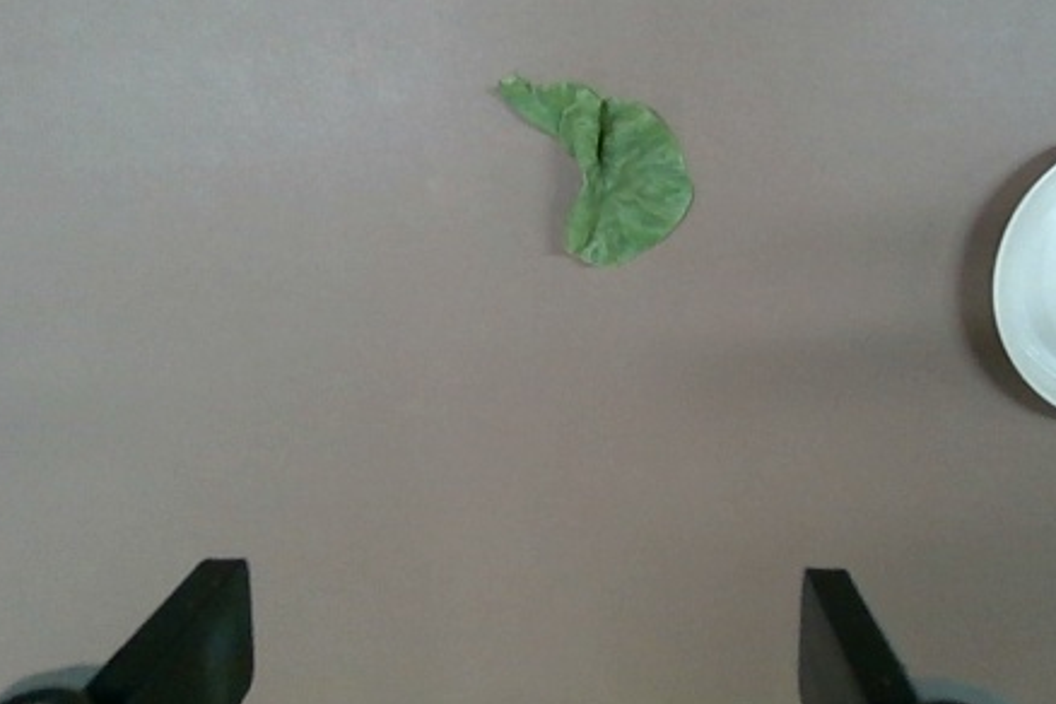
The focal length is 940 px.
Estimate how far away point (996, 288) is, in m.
0.613
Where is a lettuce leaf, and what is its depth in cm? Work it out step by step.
Location: (616, 177)
Endpoints: (571, 80), (645, 250)
Size in pixels = √((645 - 571)² + (250 - 80)²) = 185 px
Real size ≈ 12.2 cm
Distance = focal length × real size / size in pixels = 940 × 12.2 / 185 = 62.0 cm
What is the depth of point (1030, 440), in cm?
64.9
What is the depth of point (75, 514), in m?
0.656
